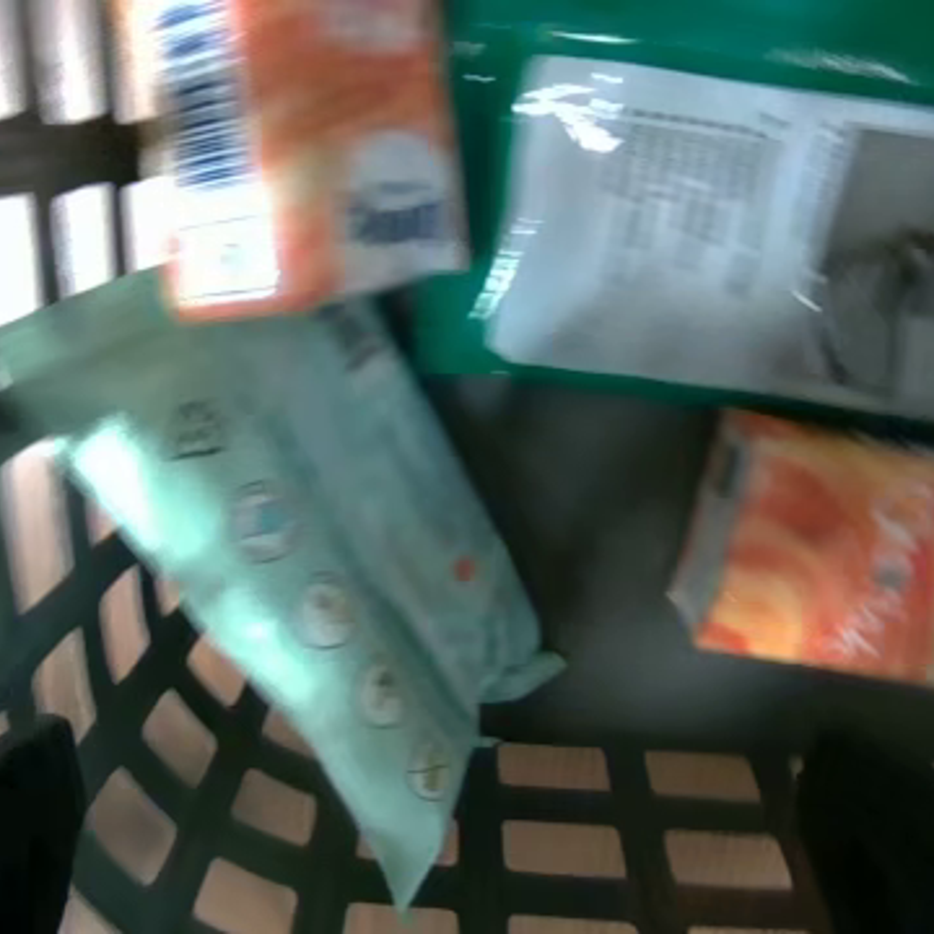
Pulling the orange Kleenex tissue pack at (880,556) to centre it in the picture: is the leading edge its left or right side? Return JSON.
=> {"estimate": "left"}
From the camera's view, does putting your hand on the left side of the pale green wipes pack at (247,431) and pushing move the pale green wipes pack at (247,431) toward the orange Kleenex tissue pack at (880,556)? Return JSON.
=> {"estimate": "yes"}
